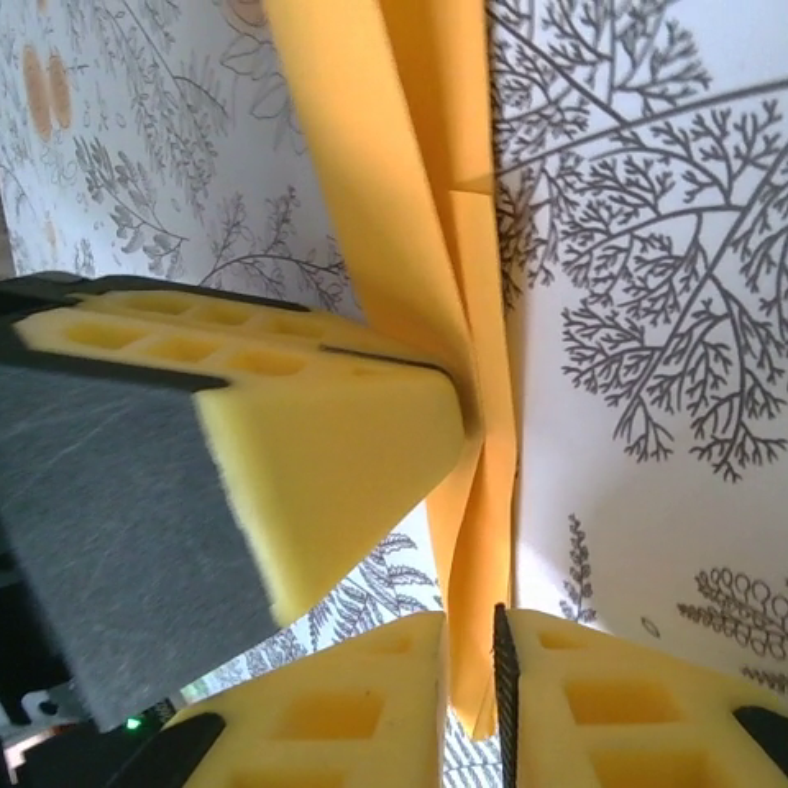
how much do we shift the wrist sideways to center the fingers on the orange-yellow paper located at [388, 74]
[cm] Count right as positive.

-1.3

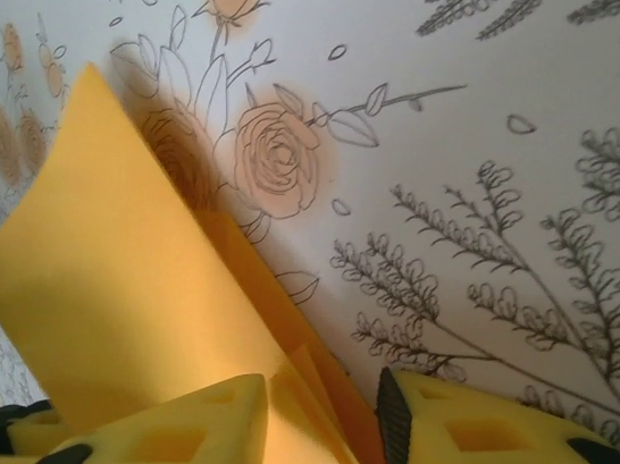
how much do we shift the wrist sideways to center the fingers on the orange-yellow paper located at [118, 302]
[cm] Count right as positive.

-6.9

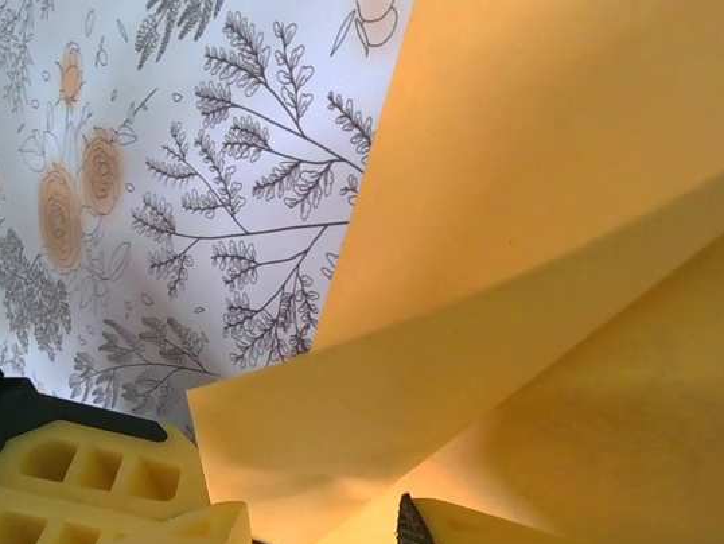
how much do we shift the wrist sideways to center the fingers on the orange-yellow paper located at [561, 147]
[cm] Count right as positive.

3.7

